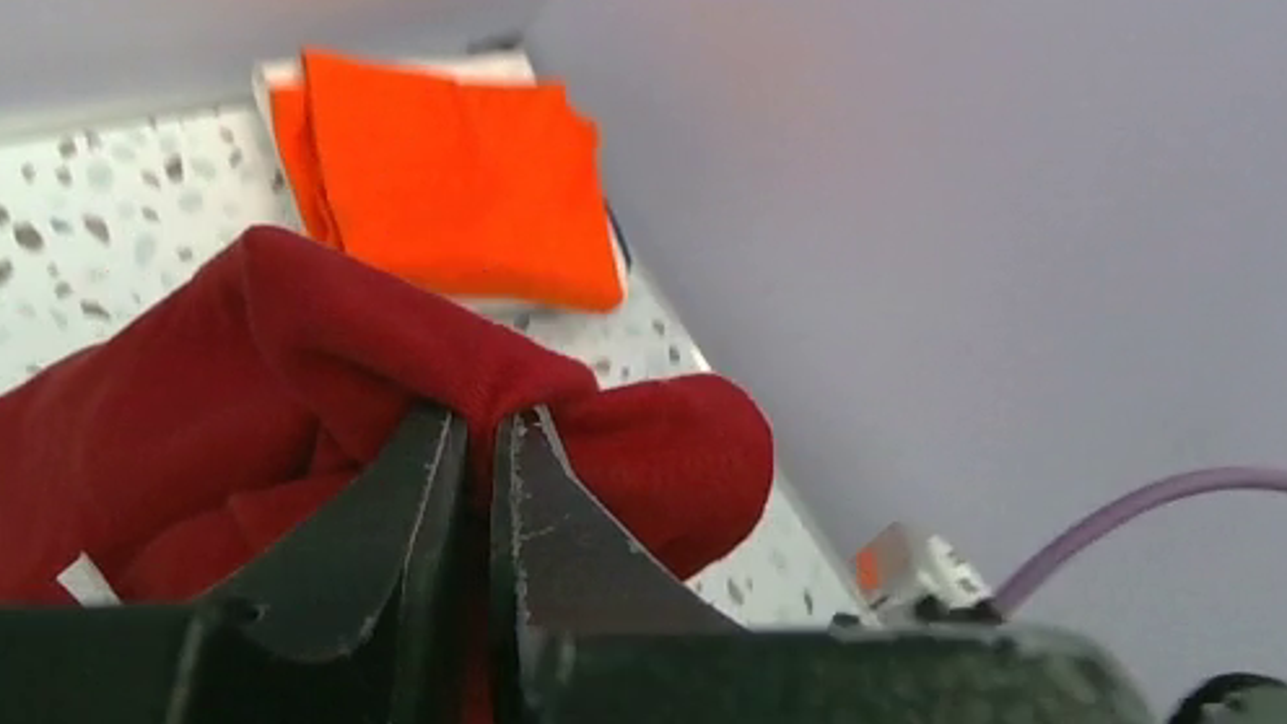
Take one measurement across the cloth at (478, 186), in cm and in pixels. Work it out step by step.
Actual size ≈ 23.8 cm
Edge pixels: (283, 160), (602, 203)
Size in the image = √((602 − 283)² + (203 − 160)²) = 322 px
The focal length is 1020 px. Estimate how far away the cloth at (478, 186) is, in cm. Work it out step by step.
Distance from the camera = focal length × actual size ÷ size in the image = 1020 × 23.8 ÷ 322 = 75.4 cm
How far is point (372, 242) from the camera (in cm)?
64.6
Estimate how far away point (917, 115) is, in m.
0.736
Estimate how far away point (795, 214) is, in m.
0.818
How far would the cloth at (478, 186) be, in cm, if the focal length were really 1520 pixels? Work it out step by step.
Distance from the camera = focal length × actual size ÷ size in the image = 1520 × 23.8 ÷ 322 = 112.3 cm
